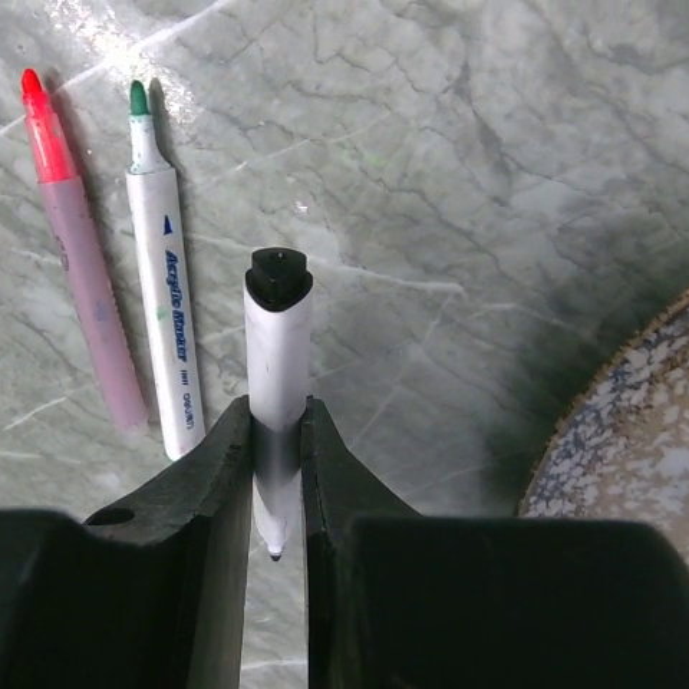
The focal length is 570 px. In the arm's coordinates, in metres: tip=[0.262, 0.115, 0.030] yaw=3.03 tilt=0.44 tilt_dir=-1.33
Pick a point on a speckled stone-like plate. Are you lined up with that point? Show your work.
Speckled stone-like plate: at (649, 448)
Spot straight below the gripper: (277, 411)
Gap right in the image ≈ 0.098 m
Gap up in the image ≈ -0.008 m
Image right, in the arm's axes = (cos(yaw), sin(yaw)) = (cos(3.03), sin(3.03)) = (-0.994, 0.111)
Image up, in the arm's axes = (-sin(yaw), cos(yaw)) = (-0.111, -0.994)
Move = gap right × image right + gap up × image up = 0.098 × (-0.994, 0.111) + (-0.008) × (-0.111, -0.994) = (-0.097, 0.019) m
New position = tip + move = (0.262, 0.115) + (-0.097, 0.019) = (0.165, 0.134) m
Length of the move = √((-0.097)² + 0.019²) = 0.099 m
Lined up (within 0.02 m)? 0.099 ≥ 0.02, so no
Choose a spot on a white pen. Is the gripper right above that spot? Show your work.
White pen: at (279, 280)
Spot straight below the gripper: (277, 411)
Gap right in the image ≈ 0.007 m
Gap up in the image ≈ 0.047 m
Image right, in the arm's axes = (cos(yaw), sin(yaw)) = (cos(3.03), sin(3.03)) = (-0.994, 0.111)
Image up, in the arm's axes = (-sin(yaw), cos(yaw)) = (-0.111, -0.994)
Move = gap right × image right + gap up × image up = 0.007 × (-0.994, 0.111) + 0.047 × (-0.111, -0.994) = (-0.012, -0.046) m
New position = tip + move = (0.262, 0.115) + (-0.012, -0.046) = (0.250, 0.069) m
Length of the move = √((-0.012)² + (-0.046)²) = 0.048 m
Lined up (within 0.02 m)? 0.048 ≥ 0.02, so no
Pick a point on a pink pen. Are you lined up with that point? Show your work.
Pink pen: at (59, 180)
Spot straight below the gripper: (277, 411)
Gap right in the image ≈ -0.058 m
Gap up in the image ≈ 0.056 m
Image right, in the arm's axes = (cos(yaw), sin(yaw)) = (cos(3.03), sin(3.03)) = (-0.994, 0.111)
Image up, in the arm's axes = (-sin(yaw), cos(yaw)) = (-0.111, -0.994)
Move = gap right × image right + gap up × image up = -0.058 × (-0.994, 0.111) + 0.056 × (-0.111, -0.994) = (0.051, -0.062) m
New position = tip + move = (0.262, 0.115) + (0.051, -0.062) = (0.313, 0.053) m
Length of the move = √(0.051² + (-0.062)²) = 0.080 m
Lined up (within 0.02 m)? 0.080 ≥ 0.02, so no
